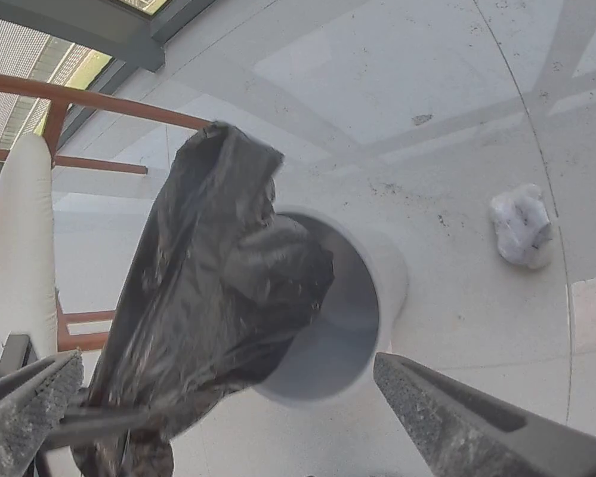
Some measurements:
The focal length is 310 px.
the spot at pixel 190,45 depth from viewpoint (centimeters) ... 73
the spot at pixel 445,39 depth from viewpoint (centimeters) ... 45
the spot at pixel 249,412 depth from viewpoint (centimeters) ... 67
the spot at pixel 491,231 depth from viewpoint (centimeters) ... 44
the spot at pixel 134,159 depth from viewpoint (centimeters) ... 88
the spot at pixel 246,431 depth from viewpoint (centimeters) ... 67
